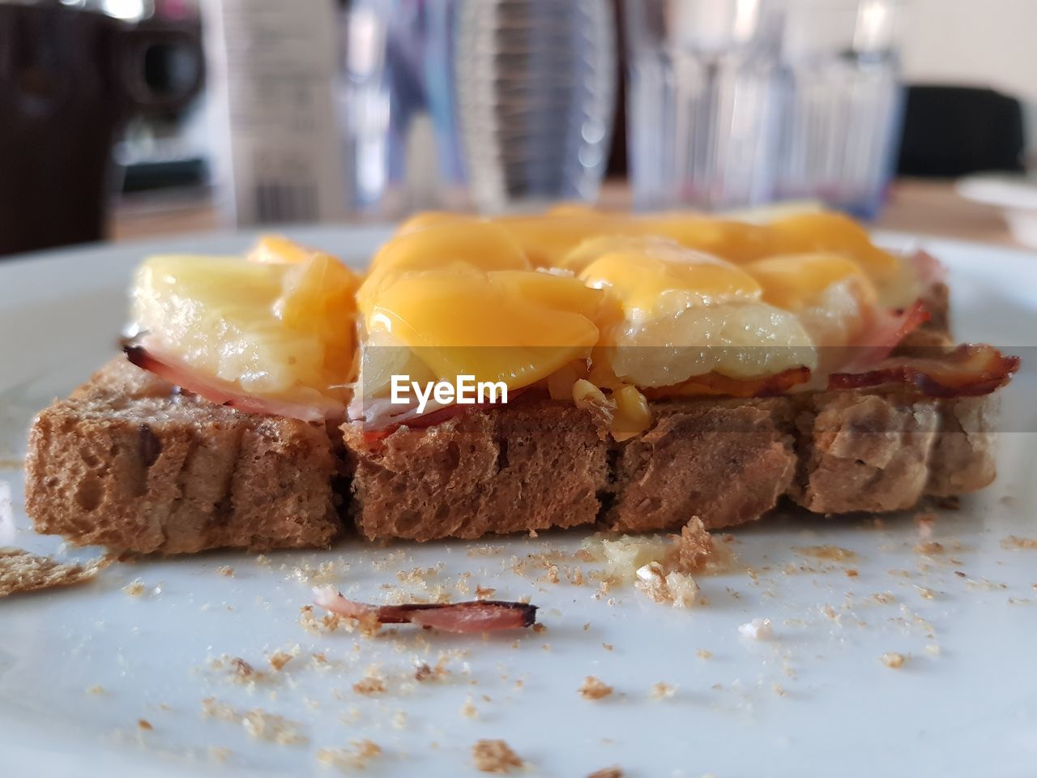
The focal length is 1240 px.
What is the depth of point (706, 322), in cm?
13.2
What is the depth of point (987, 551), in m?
0.131
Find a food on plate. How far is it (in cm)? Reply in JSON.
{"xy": [519, 388], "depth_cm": 13.2}
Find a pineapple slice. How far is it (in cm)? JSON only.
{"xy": [684, 315], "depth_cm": 13.2}
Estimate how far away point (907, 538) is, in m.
0.134
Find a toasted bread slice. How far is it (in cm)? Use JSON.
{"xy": [484, 467], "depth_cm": 13.3}
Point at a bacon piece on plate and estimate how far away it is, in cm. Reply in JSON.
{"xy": [433, 613], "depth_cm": 11.7}
